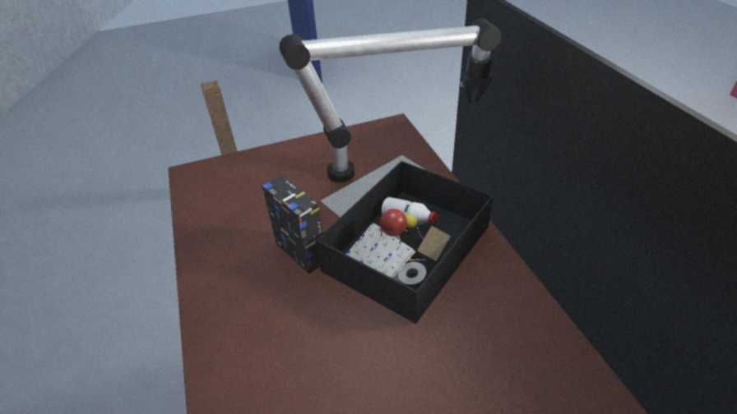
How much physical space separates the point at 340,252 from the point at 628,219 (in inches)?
28.99

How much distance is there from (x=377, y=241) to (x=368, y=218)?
0.458 ft

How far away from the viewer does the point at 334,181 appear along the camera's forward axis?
1.588m

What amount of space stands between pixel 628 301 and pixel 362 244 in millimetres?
736

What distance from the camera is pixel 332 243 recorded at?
1291 millimetres

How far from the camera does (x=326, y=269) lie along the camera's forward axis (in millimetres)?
1276

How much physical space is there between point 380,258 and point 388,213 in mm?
119

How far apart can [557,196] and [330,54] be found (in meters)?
0.805

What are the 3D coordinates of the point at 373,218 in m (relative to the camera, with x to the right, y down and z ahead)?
(0.016, 0.033, 1.437)

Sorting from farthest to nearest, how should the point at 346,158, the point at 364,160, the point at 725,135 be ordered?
the point at 364,160
the point at 346,158
the point at 725,135

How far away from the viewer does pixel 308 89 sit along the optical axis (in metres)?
1.355

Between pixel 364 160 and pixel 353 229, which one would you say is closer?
pixel 353 229

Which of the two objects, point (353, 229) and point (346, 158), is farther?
point (346, 158)

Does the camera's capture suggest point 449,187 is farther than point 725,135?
Yes

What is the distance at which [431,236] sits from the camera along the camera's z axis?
1243 mm

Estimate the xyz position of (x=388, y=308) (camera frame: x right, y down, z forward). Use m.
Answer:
(0.050, 0.252, 1.200)

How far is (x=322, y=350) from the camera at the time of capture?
1.124 meters

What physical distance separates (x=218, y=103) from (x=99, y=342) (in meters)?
1.267

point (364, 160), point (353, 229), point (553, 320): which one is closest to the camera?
point (553, 320)

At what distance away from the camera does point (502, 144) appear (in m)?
1.716

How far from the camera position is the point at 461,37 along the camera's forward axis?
1.363 m

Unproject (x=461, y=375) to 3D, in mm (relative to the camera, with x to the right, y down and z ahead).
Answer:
(205, 371, 1062)

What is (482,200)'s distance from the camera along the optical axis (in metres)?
1.348
